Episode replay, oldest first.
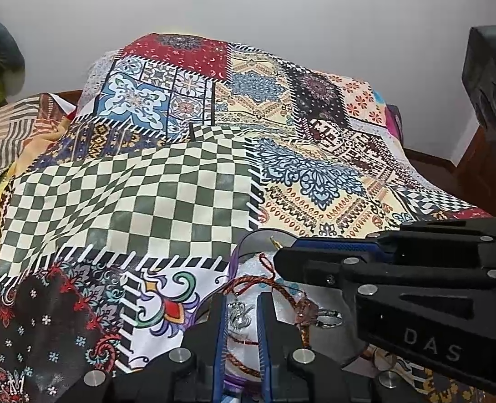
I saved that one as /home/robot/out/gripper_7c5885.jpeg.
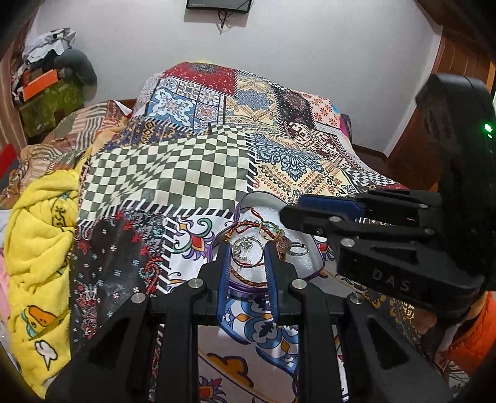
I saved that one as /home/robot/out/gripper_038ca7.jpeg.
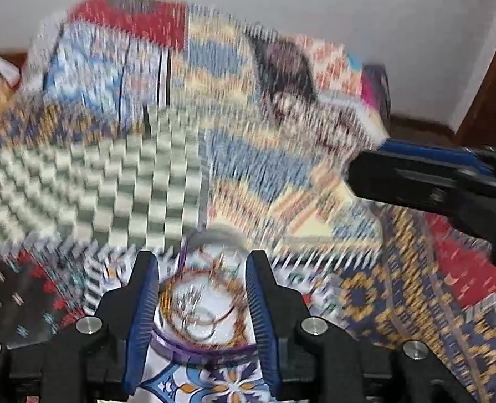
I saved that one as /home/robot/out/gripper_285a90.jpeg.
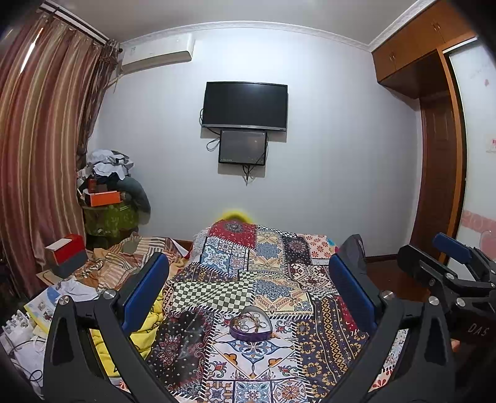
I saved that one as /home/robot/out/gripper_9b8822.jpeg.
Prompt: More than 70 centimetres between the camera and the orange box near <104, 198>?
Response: yes

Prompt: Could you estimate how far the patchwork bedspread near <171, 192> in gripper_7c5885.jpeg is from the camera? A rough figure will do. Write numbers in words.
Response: twenty centimetres

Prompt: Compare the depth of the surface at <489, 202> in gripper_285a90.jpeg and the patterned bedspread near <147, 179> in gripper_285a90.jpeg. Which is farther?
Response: the patterned bedspread near <147, 179> in gripper_285a90.jpeg

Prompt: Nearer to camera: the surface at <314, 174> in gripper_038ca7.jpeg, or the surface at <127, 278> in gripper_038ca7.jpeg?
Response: the surface at <127, 278> in gripper_038ca7.jpeg

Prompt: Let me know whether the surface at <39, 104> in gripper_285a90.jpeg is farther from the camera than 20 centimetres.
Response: yes

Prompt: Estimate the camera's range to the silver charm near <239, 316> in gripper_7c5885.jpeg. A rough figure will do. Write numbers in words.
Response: fourteen centimetres

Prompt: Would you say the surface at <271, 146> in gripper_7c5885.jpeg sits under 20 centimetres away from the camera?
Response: no

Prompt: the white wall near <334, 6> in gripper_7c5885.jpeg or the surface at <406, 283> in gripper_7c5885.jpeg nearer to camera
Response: the surface at <406, 283> in gripper_7c5885.jpeg

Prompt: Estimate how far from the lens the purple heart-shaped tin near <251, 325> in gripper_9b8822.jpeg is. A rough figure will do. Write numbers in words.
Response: thirty-eight centimetres

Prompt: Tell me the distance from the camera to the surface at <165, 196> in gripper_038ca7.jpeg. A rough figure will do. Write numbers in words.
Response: eighteen centimetres

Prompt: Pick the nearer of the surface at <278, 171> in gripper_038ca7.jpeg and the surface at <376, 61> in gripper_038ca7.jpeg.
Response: the surface at <278, 171> in gripper_038ca7.jpeg

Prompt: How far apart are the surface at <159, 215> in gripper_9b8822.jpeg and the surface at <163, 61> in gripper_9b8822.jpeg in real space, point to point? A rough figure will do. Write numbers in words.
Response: one hundred sixty-two centimetres

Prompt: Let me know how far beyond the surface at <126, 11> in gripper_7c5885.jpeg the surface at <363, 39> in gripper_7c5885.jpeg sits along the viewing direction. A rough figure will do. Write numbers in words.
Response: twenty-three centimetres

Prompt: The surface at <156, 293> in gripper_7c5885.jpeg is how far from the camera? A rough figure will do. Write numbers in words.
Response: sixteen centimetres

